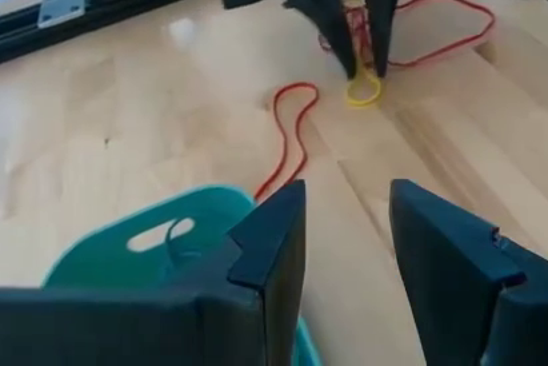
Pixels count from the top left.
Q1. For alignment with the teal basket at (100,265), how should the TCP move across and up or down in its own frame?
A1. Move 0.113 metres to the left and 0.077 metres down.

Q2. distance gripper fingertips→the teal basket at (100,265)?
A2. Estimated at 0.157 metres.

